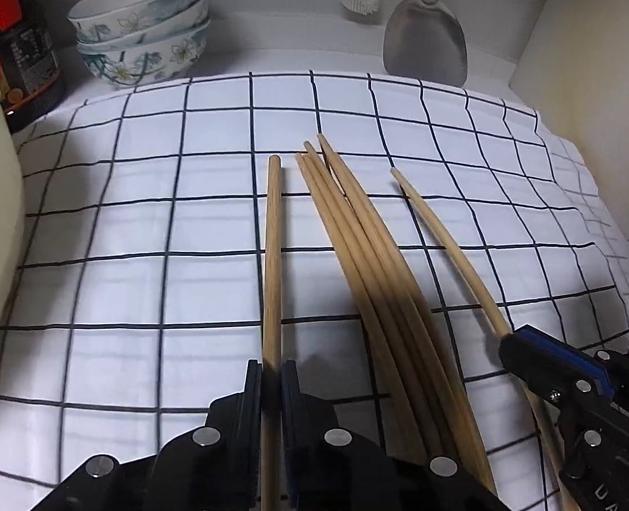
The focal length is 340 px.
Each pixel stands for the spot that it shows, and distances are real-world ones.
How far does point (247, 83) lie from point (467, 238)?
0.188m

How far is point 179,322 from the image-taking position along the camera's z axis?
0.145 metres

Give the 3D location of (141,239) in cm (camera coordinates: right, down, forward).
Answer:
(-9.1, -1.0, 16.5)

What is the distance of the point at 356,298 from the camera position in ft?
0.535

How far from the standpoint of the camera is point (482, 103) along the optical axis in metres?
0.269

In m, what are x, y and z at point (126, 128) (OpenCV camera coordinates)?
(-0.129, -0.093, 0.203)

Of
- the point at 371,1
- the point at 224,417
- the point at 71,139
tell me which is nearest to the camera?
the point at 224,417

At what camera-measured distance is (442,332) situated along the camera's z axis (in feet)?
0.535

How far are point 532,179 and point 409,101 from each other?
0.431ft

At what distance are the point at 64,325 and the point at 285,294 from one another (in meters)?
0.112

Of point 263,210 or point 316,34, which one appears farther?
point 316,34

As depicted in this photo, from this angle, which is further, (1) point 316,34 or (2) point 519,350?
(1) point 316,34

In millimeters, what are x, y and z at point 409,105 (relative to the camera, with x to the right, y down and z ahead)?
(81, -124, 256)

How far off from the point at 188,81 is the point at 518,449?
0.325 m

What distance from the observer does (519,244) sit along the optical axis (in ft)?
0.681

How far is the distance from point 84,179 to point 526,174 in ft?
1.156

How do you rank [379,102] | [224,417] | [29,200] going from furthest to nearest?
[379,102] > [29,200] > [224,417]

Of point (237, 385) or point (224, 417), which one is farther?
point (237, 385)

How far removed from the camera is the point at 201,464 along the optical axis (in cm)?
6.3

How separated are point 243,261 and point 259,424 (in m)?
0.097

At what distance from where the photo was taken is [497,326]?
154mm

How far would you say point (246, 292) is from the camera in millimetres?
159

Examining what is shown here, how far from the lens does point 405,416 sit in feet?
0.434
